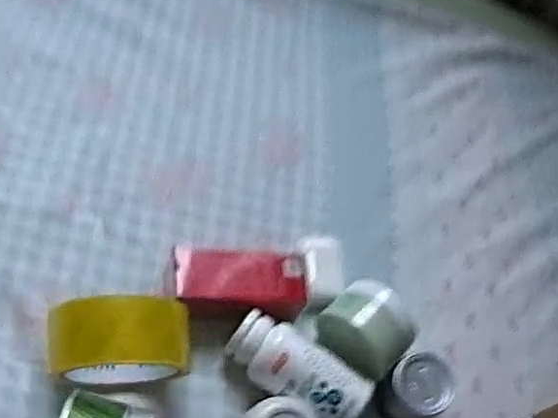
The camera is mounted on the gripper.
Is a leftward sweep from the image centre the one that risks meeting the small silver-lidded tin at (421, 384)? no
Suppose another picture is butted against this photo's right edge. Is the small silver-lidded tin at (421, 384) nearer that shared border than the opposite edge? yes
